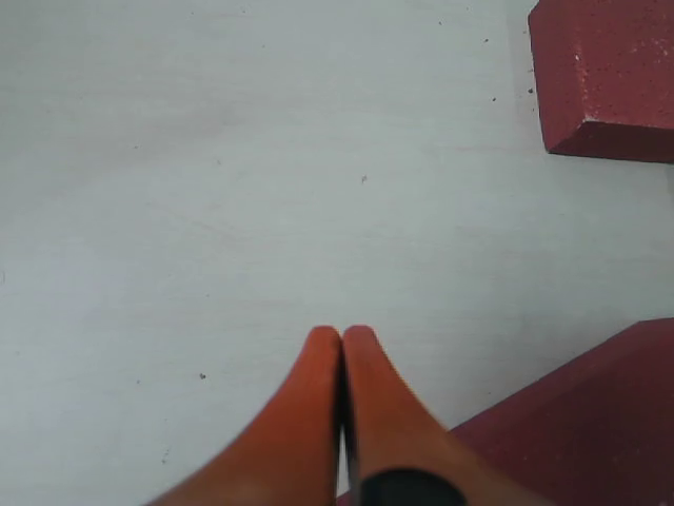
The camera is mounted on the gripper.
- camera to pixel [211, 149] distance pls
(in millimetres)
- 330 millimetres
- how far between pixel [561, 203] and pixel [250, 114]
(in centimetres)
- 22.3 centimetres
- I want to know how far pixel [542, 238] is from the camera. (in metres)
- 0.353 metres
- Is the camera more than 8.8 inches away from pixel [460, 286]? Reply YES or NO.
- YES
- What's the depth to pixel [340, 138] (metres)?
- 0.348 metres
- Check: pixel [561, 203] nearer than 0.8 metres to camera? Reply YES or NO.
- YES
